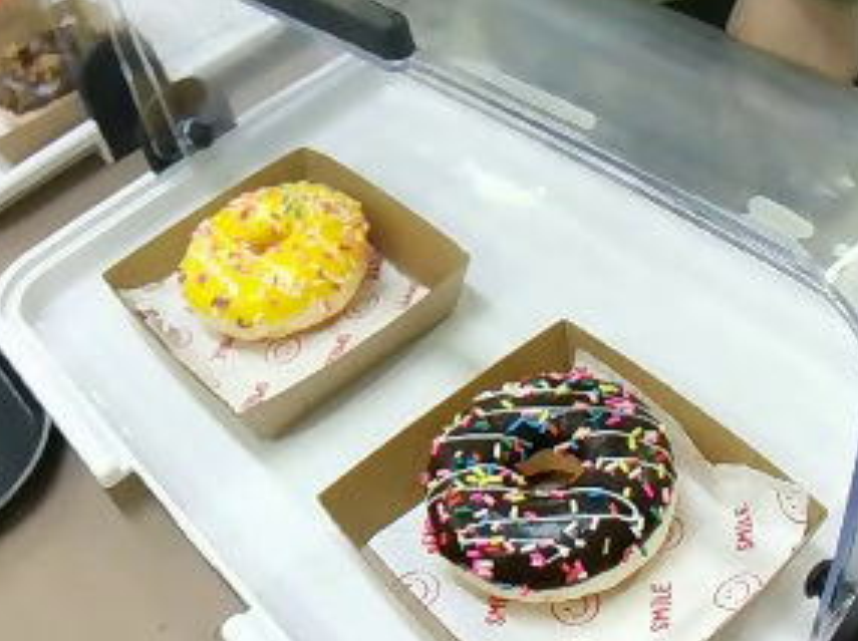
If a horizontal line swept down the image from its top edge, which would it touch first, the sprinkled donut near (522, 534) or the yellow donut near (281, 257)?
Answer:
The yellow donut.
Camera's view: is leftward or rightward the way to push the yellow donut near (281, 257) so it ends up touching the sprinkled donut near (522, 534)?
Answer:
Rightward.
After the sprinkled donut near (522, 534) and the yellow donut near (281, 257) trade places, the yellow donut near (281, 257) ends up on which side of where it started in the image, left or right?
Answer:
Right.
